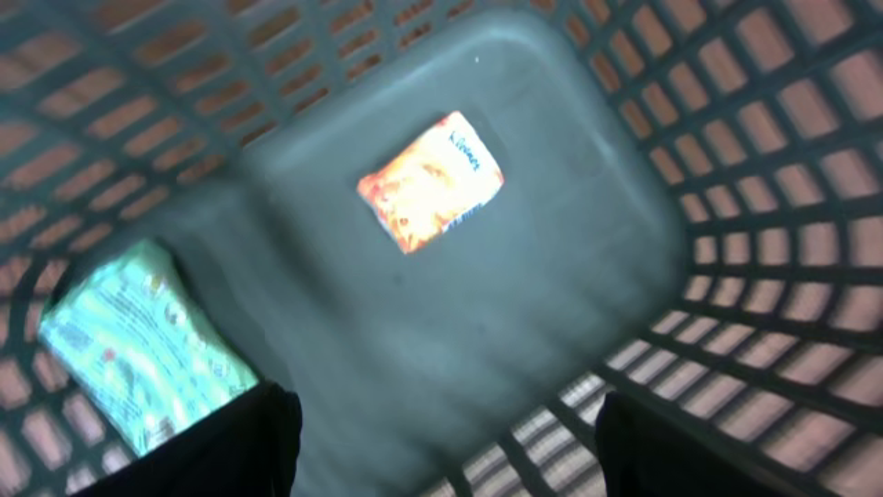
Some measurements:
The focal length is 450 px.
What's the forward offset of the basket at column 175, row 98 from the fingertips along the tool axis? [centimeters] 12.9 cm.
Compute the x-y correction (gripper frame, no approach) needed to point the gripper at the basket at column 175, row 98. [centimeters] 11.4 cm to the left / 4.7 cm up.
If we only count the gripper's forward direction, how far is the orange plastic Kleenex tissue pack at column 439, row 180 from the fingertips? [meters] 0.180 m.
